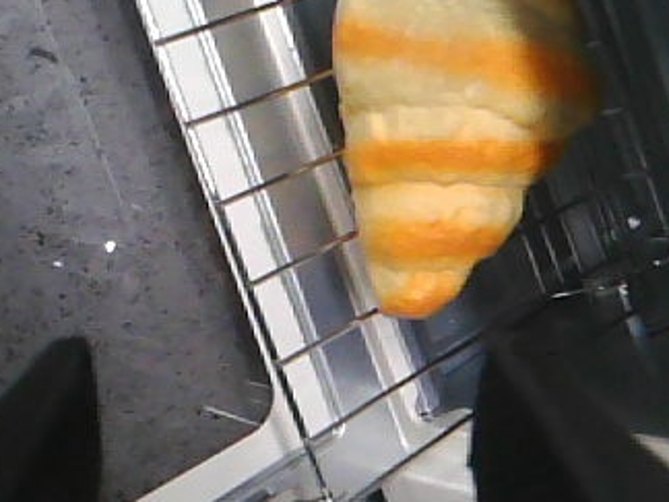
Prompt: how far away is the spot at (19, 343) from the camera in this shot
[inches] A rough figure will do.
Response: 12 inches

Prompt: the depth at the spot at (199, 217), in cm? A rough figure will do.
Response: 36 centimetres

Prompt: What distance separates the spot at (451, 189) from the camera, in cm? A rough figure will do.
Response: 28 centimetres

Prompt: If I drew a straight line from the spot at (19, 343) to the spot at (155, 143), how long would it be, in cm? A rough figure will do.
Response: 9 centimetres

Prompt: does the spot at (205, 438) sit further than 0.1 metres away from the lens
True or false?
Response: True

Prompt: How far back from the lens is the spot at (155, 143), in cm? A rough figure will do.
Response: 35 centimetres

